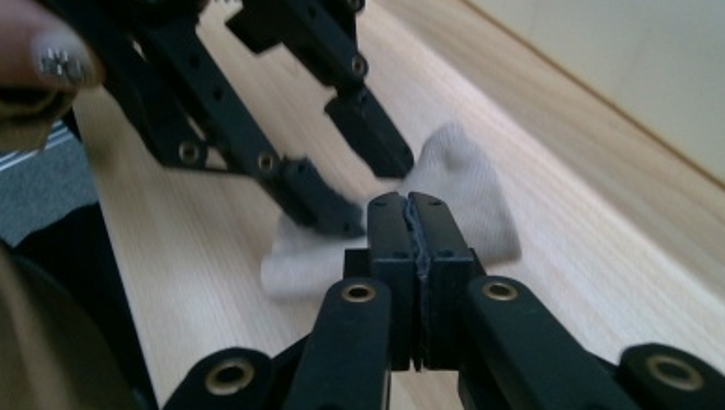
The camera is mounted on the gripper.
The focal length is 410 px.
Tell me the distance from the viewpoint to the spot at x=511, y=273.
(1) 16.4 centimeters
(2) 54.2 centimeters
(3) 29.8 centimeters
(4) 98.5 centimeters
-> (1)
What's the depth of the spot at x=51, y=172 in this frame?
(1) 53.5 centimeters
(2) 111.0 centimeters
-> (2)
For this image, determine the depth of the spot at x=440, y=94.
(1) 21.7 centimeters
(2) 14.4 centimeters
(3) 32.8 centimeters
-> (1)
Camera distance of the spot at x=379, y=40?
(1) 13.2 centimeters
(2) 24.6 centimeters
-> (2)
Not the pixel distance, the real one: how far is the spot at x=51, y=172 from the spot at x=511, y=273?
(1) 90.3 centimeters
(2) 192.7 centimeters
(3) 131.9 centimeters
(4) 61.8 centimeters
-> (3)
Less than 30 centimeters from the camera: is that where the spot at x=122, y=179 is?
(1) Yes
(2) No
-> (1)
